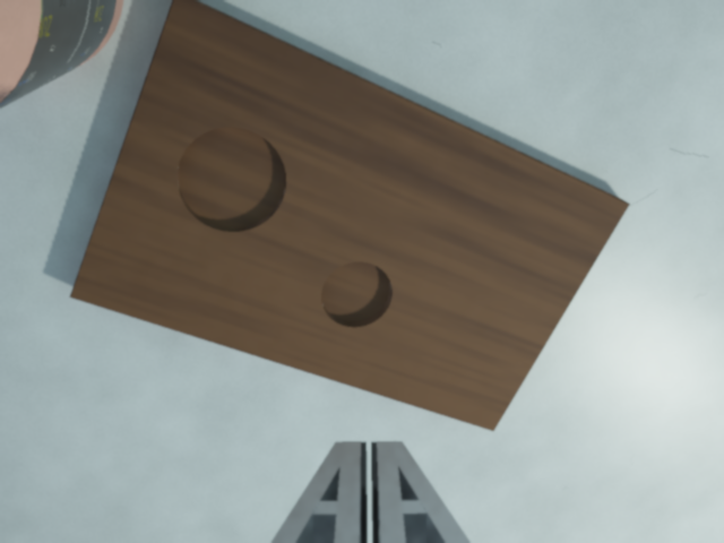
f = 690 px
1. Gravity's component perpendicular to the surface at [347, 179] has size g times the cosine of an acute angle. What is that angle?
Approximately 0°
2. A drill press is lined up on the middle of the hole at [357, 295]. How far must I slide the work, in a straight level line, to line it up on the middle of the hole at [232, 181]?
Approximately 0.064 meters
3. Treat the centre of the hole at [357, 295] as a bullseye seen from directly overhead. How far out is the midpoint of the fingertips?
Approximately 0.032 meters
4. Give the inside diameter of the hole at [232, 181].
Approximately 0.038 meters
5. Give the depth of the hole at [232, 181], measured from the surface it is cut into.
Approximately 0.005 meters
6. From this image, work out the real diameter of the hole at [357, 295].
Approximately 0.028 meters
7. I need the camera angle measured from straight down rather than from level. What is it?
Approximately 25°
